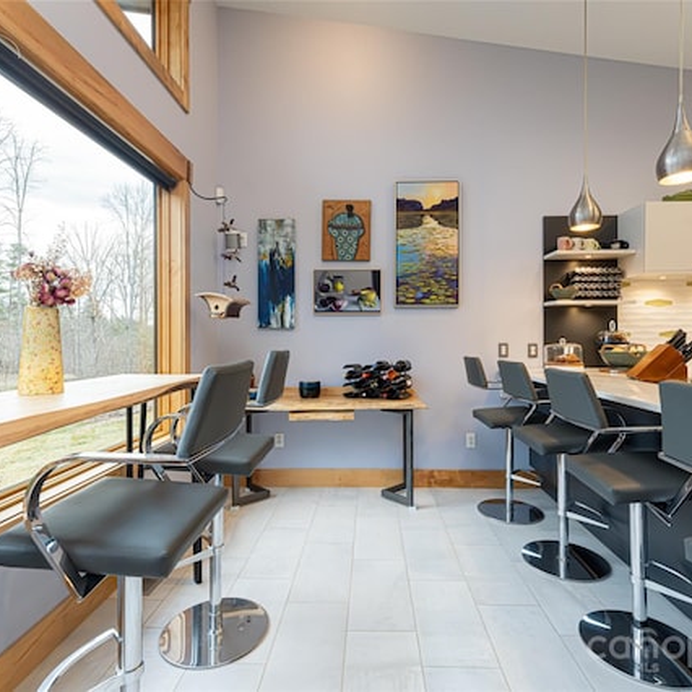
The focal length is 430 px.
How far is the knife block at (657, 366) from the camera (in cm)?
228.3
